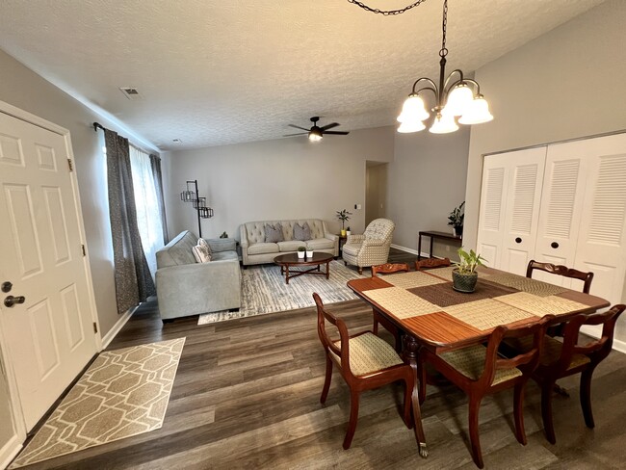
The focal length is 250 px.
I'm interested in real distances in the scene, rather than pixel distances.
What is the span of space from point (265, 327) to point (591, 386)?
110 inches

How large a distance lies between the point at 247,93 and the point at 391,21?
1.70 meters

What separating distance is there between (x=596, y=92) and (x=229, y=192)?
221 inches

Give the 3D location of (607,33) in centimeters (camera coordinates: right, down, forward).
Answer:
(249, -171, 215)

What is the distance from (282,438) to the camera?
1547 mm

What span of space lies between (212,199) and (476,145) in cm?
502

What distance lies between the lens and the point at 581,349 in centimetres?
136

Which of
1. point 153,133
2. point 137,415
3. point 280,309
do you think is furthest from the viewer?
point 153,133

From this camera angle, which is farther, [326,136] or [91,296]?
[326,136]

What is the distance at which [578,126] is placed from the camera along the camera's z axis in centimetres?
238

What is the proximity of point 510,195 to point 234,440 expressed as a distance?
11.9 feet

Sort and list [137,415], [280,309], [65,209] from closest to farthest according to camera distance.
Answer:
1. [137,415]
2. [65,209]
3. [280,309]

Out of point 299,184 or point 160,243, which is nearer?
point 160,243

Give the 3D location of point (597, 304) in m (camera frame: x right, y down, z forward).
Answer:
(1.71, 0.42, 1.53)

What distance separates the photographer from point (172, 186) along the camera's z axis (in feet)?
18.1

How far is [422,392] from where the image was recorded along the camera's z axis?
5.63ft

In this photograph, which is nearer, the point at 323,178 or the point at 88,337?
the point at 88,337

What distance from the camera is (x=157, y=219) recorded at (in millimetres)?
4535

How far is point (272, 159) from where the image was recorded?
5.85 meters

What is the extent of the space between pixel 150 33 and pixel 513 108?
3.60 metres

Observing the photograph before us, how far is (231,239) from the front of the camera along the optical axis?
17.8 feet

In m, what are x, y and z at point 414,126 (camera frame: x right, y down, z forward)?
(0.71, -0.76, 1.78)

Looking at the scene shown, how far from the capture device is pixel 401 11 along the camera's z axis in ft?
6.17
